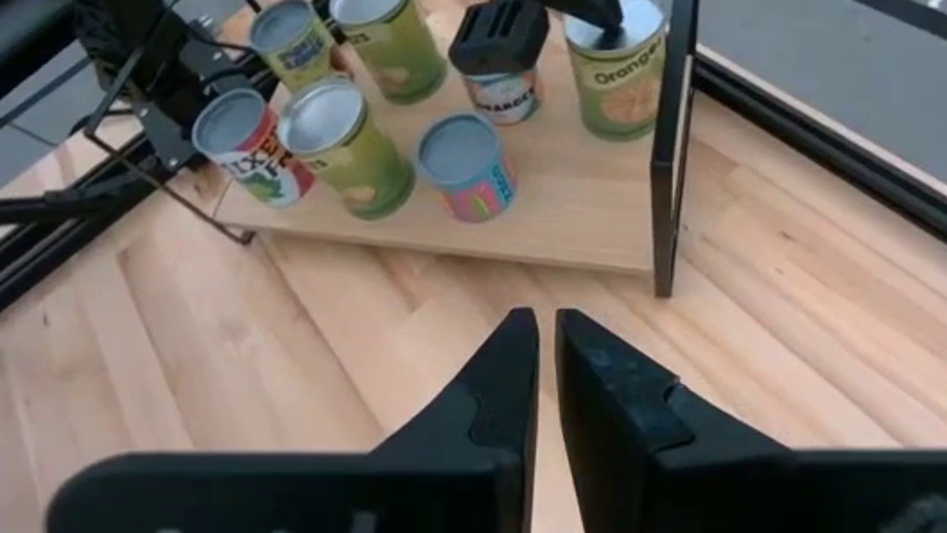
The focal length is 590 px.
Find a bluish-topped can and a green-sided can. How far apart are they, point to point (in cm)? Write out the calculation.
Bluish-topped can: pixel (461, 162), depth ≈ 42.6 cm
Green-sided can: pixel (330, 135), depth ≈ 41.1 cm
Gap in the image plane ≈ 9.3 cm
Depth gap = 42.6 − 41.1 = 1.5 cm
Straight-line distance = √(gap in the image plane² + depth gap²) = √(9.3² + 1.5²) = 9.4 cm
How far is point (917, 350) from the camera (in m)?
0.382
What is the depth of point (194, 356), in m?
0.527
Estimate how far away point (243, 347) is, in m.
0.517
